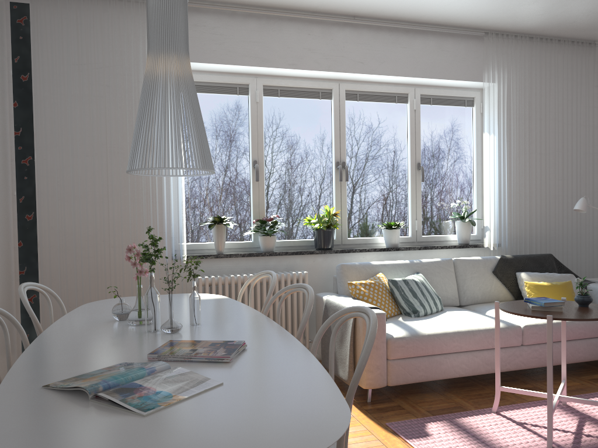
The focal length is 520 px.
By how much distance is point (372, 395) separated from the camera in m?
3.51

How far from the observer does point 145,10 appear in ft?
12.6

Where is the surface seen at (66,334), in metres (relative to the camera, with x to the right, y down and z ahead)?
(-0.91, 0.40, 2.03)

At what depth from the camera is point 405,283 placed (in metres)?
3.91

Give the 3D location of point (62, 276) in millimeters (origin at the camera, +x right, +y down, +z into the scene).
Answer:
(-1704, 312, 3735)

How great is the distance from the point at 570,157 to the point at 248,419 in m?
4.91

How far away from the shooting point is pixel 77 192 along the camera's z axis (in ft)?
12.3

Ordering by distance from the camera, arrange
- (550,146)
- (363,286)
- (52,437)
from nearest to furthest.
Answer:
(52,437) → (363,286) → (550,146)

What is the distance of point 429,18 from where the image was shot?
4.46m

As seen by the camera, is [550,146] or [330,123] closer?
[330,123]

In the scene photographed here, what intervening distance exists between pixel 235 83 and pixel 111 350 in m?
3.11

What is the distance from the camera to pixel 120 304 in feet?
7.49

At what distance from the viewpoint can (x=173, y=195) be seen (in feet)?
12.9

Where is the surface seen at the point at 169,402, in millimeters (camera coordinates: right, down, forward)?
(-309, 405, 1235)

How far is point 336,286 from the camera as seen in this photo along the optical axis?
4213mm

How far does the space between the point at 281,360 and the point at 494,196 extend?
12.4 ft

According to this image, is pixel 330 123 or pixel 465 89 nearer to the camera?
pixel 330 123

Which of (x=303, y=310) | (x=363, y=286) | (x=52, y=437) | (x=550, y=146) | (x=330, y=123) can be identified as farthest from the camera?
(x=550, y=146)

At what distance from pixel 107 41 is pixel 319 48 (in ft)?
5.50

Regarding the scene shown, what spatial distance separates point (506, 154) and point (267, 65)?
2.37 m

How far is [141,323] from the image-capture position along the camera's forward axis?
2161mm

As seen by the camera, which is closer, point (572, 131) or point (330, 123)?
point (330, 123)

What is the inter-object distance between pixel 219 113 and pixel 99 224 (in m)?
1.36
